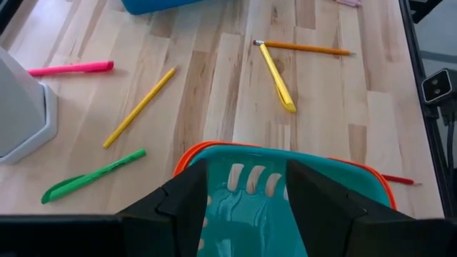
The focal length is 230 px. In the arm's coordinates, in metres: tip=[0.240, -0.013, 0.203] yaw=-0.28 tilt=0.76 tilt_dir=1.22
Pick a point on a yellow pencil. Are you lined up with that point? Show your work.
Yellow pencil: at (170, 73)
Where the gripper would land, going straight down: (227, 209)
Error right in the picture ≈ -0.095 m
Error up in the picture ≈ 0.210 m
Picture right, in the arm's axes = (cos(yaw), sin(yaw)) = (cos(-0.28), sin(-0.28)) = (0.961, -0.276)
Picture up, in the arm's axes = (-sin(yaw), cos(yaw)) = (0.276, 0.961)
Move = error right × picture right + error up × picture up = -0.095 × (0.961, -0.276) + 0.210 × (0.276, 0.961) = (-0.033, 0.228) m
Target = tip + move = (0.240, -0.013) + (-0.033, 0.228) = (0.207, 0.215) m
Length of the move = √((-0.033)² + 0.228²) = 0.230 m
Lined up (within 0.02 m)? 0.230 ≥ 0.02, so no
